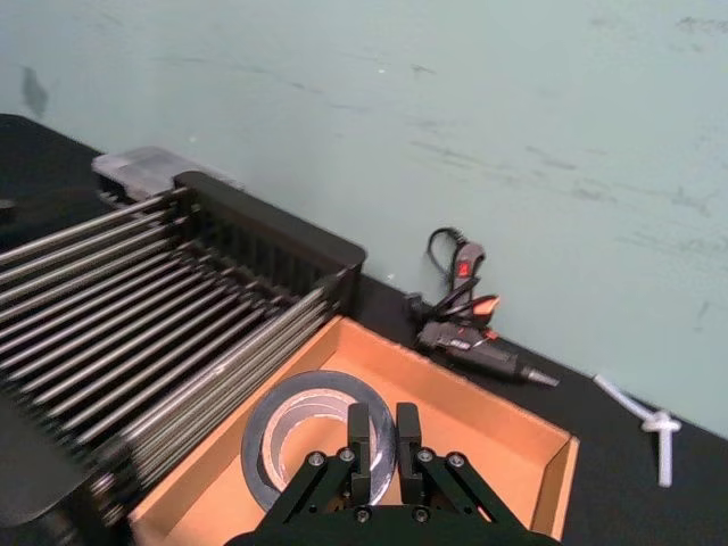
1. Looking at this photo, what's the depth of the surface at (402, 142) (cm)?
The camera is 40.2 centimetres from the surface at (402, 142).
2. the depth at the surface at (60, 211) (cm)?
51.4 centimetres from the camera.
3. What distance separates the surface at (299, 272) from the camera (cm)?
It's roughly 39.7 centimetres from the lens.
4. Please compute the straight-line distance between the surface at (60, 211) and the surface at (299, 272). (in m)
They're about 0.326 metres apart.
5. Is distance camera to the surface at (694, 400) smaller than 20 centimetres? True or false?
false
